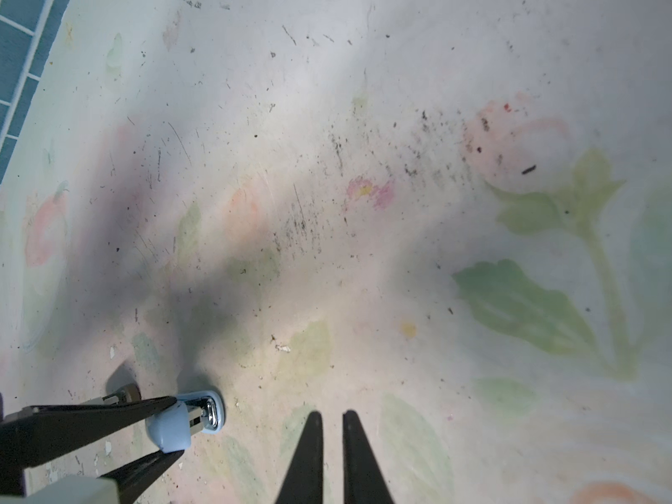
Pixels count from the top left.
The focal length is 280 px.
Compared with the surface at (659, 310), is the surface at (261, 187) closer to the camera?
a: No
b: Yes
a
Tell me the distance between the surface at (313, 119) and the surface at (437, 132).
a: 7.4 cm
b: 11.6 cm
a
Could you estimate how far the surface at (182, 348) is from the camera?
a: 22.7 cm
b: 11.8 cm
a
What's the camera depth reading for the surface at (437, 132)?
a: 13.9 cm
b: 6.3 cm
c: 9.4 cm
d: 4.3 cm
a
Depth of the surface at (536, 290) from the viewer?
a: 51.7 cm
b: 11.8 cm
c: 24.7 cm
b
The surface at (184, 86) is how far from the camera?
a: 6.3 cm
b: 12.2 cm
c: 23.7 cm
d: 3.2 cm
c
